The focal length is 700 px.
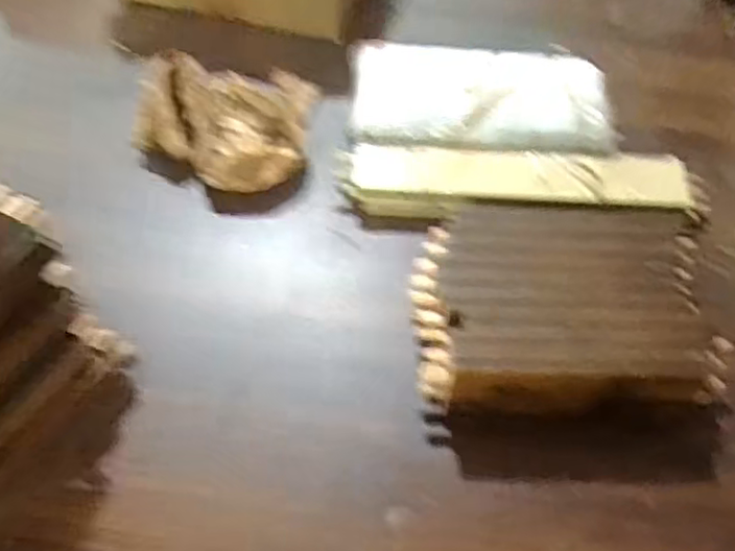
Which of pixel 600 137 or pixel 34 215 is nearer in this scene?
pixel 34 215

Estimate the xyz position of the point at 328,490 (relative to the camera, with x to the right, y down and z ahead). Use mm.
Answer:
(-26, 144, 470)

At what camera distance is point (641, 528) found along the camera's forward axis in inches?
17.87

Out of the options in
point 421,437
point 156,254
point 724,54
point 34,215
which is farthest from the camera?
point 724,54

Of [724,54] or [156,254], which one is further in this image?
[724,54]

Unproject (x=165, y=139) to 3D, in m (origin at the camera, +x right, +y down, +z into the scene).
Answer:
(-0.171, -0.116, 0.606)

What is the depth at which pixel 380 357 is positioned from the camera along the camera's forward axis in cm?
52.8

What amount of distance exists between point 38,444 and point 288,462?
156mm

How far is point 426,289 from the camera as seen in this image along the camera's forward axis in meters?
0.506

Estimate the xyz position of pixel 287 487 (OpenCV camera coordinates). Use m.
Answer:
(-0.053, 0.142, 0.471)

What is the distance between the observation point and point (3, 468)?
44.1cm

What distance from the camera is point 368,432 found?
0.491 metres

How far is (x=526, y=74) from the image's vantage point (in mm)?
606

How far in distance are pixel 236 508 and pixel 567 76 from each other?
444 millimetres

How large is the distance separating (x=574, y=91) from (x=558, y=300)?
21.2cm

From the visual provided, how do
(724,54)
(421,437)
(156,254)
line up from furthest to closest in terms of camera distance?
(724,54) > (156,254) > (421,437)

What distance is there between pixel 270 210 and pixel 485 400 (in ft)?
0.837

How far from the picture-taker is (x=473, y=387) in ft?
1.517

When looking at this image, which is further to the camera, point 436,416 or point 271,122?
point 271,122

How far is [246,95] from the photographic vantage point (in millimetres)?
629

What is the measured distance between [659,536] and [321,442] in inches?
9.24

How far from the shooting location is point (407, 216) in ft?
1.938

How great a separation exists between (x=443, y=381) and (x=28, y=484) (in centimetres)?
26.8
